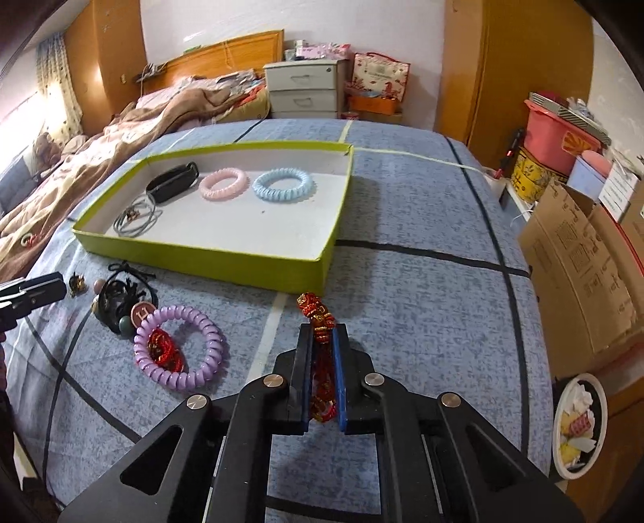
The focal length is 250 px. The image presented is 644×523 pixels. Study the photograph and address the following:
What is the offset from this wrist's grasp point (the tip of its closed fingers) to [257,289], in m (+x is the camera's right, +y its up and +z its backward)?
(-0.040, 0.025, -0.021)

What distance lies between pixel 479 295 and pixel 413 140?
0.837ft

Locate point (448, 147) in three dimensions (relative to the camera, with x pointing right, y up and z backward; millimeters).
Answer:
(183, 174, -288)

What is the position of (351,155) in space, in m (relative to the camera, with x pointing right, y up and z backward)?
(0.027, 0.098, -0.194)

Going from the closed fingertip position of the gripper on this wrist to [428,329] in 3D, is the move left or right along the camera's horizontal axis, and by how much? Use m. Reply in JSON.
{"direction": "right", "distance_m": 0.060}

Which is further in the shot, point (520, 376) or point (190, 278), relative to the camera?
point (190, 278)

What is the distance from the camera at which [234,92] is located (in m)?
1.131

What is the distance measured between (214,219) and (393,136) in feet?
0.861

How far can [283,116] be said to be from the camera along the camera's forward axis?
47.63 inches

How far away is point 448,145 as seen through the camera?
0.293m

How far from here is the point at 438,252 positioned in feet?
0.535

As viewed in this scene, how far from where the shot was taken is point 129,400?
0.324 ft

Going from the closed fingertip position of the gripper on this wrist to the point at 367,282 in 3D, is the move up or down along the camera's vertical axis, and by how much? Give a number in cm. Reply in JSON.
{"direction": "up", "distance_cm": 2.9}

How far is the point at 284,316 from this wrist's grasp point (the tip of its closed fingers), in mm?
25

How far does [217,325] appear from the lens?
13.5 cm

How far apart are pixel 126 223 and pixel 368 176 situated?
0.263m

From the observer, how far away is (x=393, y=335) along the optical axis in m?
0.127

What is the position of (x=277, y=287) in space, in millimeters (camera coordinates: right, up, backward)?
(-25, -10, -143)

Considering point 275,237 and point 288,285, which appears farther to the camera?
point 275,237

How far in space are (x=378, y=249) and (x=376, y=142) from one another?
0.651 feet

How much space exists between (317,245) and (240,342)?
82 millimetres

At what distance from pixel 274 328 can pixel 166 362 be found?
0.218 ft

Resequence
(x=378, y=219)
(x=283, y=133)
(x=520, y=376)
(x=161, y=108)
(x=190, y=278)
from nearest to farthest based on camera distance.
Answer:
(x=520, y=376) → (x=190, y=278) → (x=378, y=219) → (x=283, y=133) → (x=161, y=108)

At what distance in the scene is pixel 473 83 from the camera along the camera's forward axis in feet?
1.976

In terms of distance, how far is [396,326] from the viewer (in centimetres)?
13.0

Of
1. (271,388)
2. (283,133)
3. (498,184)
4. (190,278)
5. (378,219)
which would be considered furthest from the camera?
(498,184)

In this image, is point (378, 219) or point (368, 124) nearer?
point (378, 219)
